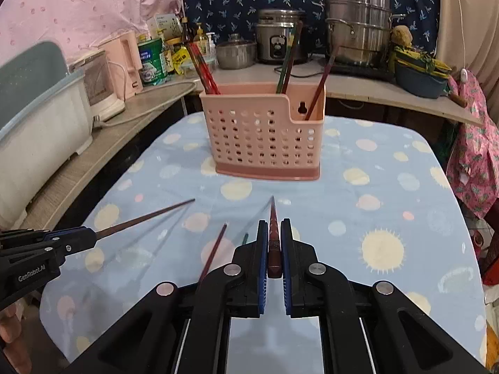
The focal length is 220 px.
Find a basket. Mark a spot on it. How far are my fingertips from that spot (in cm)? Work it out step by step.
Where the fingertips would meet: pixel (277, 233), depth ≈ 12.9 cm
Basket: pixel (261, 135), depth ≈ 31.7 cm
Ahead = object depth − fingertip depth = 31.7 − 12.9 = 18.8 cm
Right of the fingertips ≈ -2.2 cm
Down from the fingertips ≈ -9.4 cm
Total distance = √(ahead² + right² + down²) = √(18.8² + (-2.2)² + (-9.4)²) = 21.1 cm
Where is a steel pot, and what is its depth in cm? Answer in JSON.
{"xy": [237, 53], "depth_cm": 80.3}
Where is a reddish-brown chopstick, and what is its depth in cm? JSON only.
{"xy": [212, 253], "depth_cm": 26.1}
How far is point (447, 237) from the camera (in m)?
0.243
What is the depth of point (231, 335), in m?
0.181
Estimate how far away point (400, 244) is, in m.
0.251
